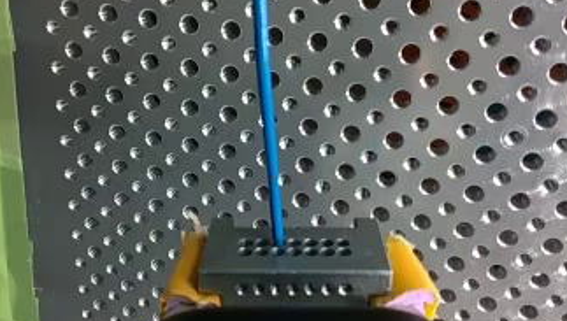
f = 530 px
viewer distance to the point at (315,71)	24.0 centimetres
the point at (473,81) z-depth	23.0 centimetres
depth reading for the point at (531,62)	21.8 centimetres
